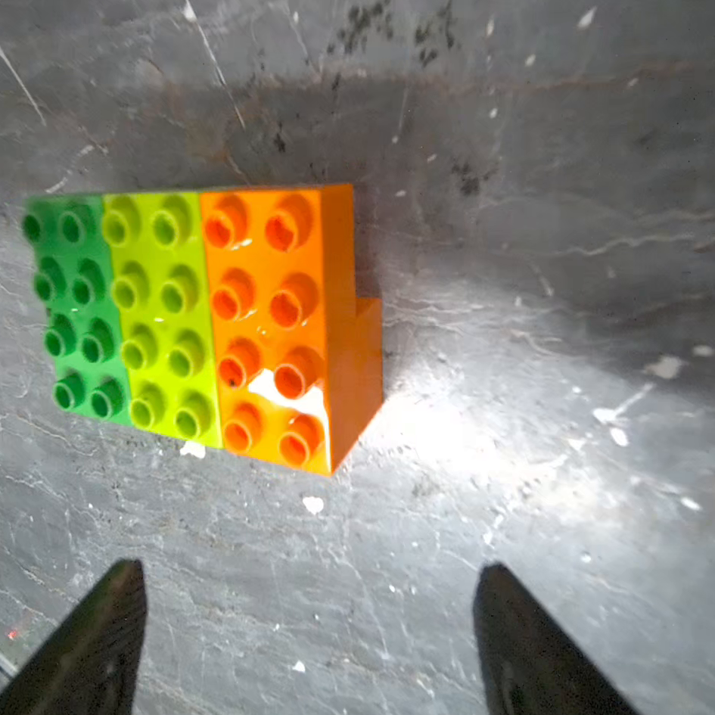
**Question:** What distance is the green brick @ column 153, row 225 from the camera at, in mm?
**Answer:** 124mm

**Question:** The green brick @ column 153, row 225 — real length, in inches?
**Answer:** 2.4in

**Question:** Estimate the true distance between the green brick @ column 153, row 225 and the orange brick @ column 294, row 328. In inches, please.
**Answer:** 1.7in

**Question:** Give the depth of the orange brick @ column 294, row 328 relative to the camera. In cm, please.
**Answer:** 11.3cm

